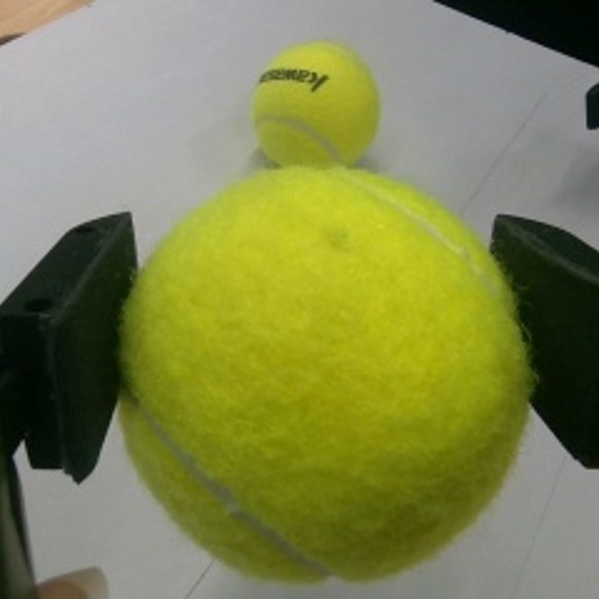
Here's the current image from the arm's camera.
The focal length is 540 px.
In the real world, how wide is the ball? 6.8 centimetres
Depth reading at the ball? 7.6 centimetres
